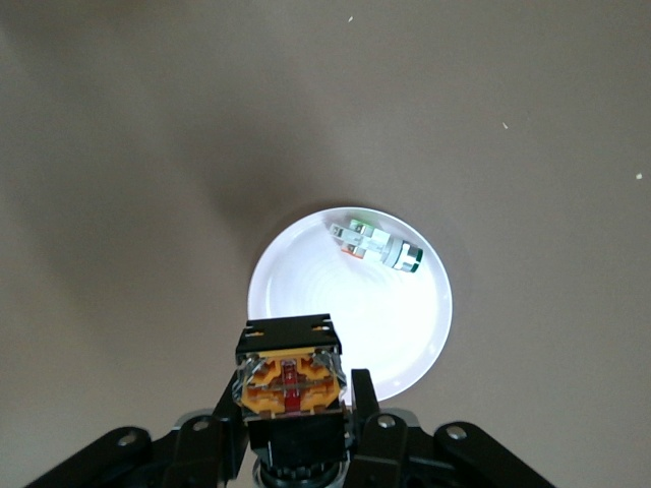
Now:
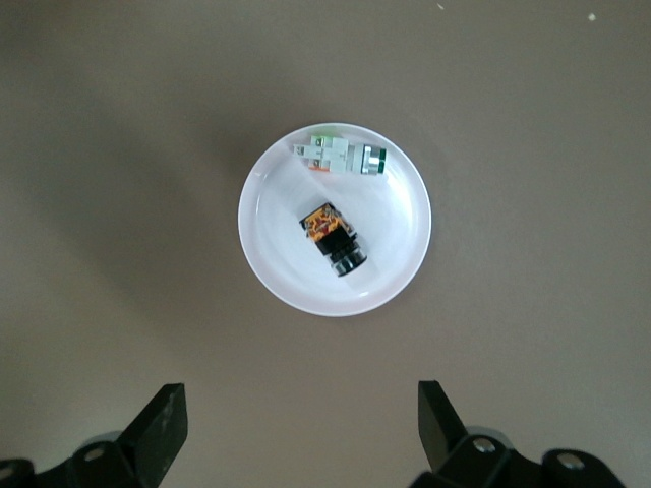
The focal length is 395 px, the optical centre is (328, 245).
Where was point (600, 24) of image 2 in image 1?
[644, 183]
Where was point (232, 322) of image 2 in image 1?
[214, 382]
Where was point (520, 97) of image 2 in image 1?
[558, 230]
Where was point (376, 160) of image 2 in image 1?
[412, 260]
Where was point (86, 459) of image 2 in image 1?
on the gripper
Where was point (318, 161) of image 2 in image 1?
[354, 247]
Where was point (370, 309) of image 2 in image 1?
hidden
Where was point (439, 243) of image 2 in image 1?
[449, 350]
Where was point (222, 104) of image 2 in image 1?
[264, 158]
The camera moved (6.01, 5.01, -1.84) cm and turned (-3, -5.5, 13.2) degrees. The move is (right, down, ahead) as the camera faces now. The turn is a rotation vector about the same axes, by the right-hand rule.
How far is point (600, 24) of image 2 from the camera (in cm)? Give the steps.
Same point in image 1: (644, 183)
Lens distortion: small
With the camera's turn undone = (644, 183) rotated by (3, 5.5, -13.2) degrees = (689, 73)
Shift in x = 689 - 600 = 89 px
Pixels from centre = 689 - 328 = 361 px
Depth = (focal length × move right - pixels from centre × move ahead) / shift = (395 × 6.01 - 361 × (-1.84)) / 89 = (2373.95 - (-664.24)) / 89 = 3038.19 / 89 = 34.1 cm
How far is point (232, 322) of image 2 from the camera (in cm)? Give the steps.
Same point in image 1: (214, 382)
Lens distortion: small
With the camera's turn undone = (214, 382) rotated by (3, 5.5, -13.2) degrees = (286, 374)
Shift in x = 286 - 232 = 54 px
Pixels from centre = 286 - 328 = -42 px
Depth = (focal length × move right - pixels from centre × move ahead) / shift = (395 × 6.01 - (-42) × (-1.84)) / 54 = (2373.95 - 77.28) / 54 = 2296.67 / 54 = 42.5 cm
